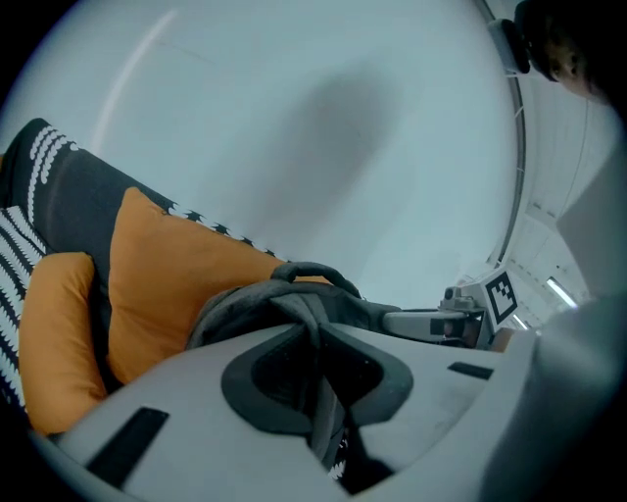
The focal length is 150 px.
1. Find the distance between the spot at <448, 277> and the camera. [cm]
97.4 cm
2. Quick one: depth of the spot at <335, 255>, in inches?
18.4 in
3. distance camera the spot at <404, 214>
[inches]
18.6 in
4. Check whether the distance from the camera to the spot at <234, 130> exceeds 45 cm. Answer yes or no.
No
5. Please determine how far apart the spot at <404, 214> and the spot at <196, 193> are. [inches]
24.3 in
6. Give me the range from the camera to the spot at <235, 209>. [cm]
31.2 cm
